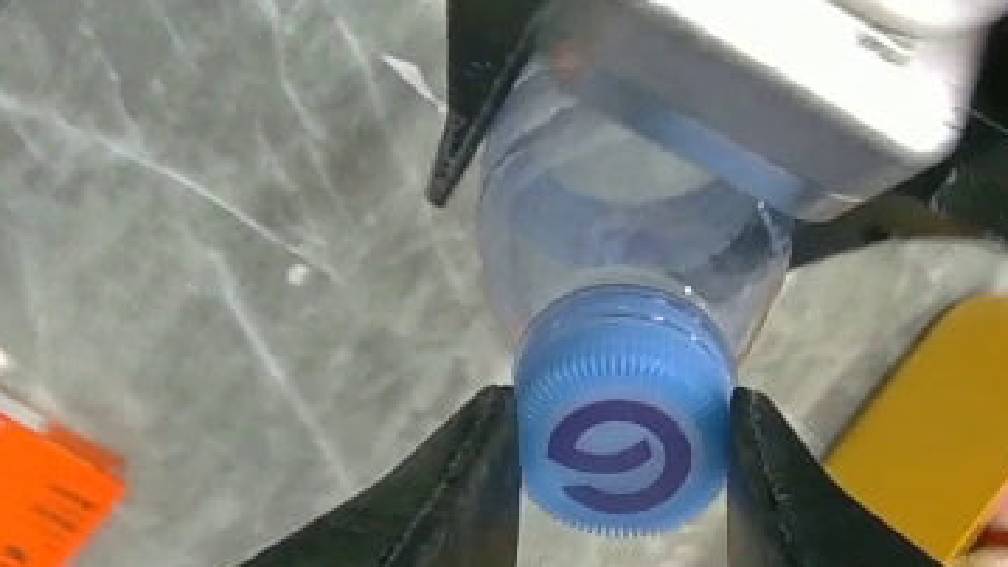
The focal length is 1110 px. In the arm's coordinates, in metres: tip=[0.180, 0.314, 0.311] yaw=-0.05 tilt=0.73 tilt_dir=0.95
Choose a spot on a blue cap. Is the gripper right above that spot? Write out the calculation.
Blue cap: at (624, 369)
Spot straight below the gripper: (621, 417)
Gap right in the image ≈ -0.002 m
Gap up in the image ≈ 0.010 m
Image right, in the arm's axes = (cos(yaw), sin(yaw)) = (cos(-0.05), sin(-0.05)) = (0.999, -0.050)
Image up, in the arm's axes = (-sin(yaw), cos(yaw)) = (0.050, 0.999)
Move = gap right × image right + gap up × image up = -0.002 × (0.999, -0.050) + 0.010 × (0.050, 0.999) = (-0.001, 0.010) m
Goal = tip + move = (0.180, 0.314) + (-0.001, 0.010) = (0.179, 0.324) m
Length of the move = √((-0.001)² + 0.010²) = 0.010 m
Lined up (within 0.02 m)? 0.010 < 0.02, so yes
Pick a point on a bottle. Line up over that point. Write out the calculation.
Bottle: at (635, 270)
Spot straight below the gripper: (621, 417)
Gap right in the image ≈ 0.011 m
Gap up in the image ≈ 0.014 m
Image right, in the arm's axes = (cos(yaw), sin(yaw)) = (cos(-0.05), sin(-0.05)) = (0.999, -0.050)
Image up, in the arm's axes = (-sin(yaw), cos(yaw)) = (0.050, 0.999)
Move = gap right × image right + gap up × image up = 0.011 × (0.999, -0.050) + 0.014 × (0.050, 0.999) = (0.012, 0.013) m
Goal = tip + move = (0.180, 0.314) + (0.012, 0.013) = (0.192, 0.327) m
Length of the move = √(0.012² + 0.013²) = 0.018 m
Lined up to begin with (within 0.02 m)? 0.018 < 0.02, so yes
